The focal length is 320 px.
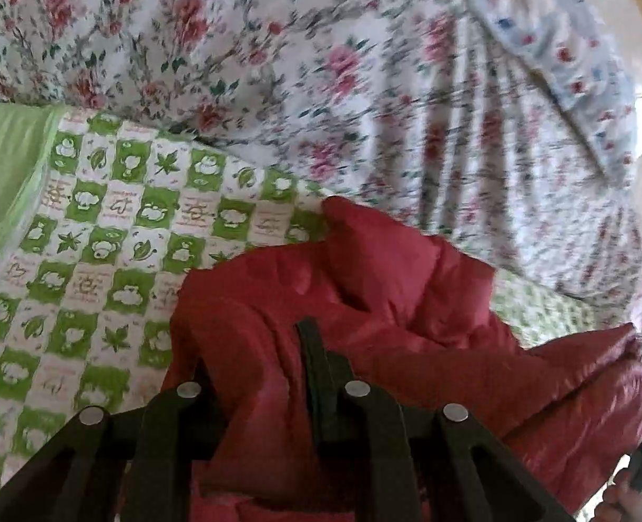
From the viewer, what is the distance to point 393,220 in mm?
332

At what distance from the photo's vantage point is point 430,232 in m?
0.448

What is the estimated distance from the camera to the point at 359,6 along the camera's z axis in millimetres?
217

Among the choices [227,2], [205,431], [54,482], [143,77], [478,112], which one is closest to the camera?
[54,482]

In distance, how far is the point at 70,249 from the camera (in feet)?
0.799

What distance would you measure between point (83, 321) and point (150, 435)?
230 mm

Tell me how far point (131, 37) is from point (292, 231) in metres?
0.268

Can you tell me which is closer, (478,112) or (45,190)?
(45,190)

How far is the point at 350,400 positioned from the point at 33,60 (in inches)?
16.20

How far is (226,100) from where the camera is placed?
27.0 centimetres

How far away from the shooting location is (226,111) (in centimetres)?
28.1

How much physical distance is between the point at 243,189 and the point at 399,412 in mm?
294

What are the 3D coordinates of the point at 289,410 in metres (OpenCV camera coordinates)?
(-0.008, 0.042, 0.084)

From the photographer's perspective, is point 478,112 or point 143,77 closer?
point 143,77

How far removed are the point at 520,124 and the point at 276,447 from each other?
1.488 feet

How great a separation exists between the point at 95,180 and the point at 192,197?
4.34 inches

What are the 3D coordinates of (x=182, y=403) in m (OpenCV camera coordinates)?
(-0.034, 0.038, 0.072)

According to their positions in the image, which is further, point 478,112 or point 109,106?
point 478,112

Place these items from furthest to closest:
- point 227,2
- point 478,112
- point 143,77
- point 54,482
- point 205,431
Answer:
point 478,112
point 143,77
point 227,2
point 205,431
point 54,482

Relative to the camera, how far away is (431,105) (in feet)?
0.991

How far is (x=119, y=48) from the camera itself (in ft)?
0.700

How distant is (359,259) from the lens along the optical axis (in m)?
0.311

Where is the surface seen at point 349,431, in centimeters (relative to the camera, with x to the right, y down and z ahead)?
(0.8, 4.3, 7.3)
